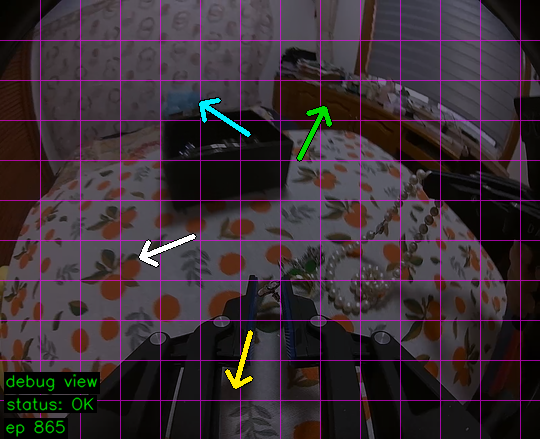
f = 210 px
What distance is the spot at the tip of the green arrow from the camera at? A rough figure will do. 146 cm
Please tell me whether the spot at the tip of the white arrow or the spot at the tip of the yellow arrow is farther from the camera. the spot at the tip of the white arrow
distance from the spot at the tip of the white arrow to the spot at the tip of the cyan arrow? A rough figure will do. 197 cm
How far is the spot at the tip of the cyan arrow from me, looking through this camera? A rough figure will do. 162 cm
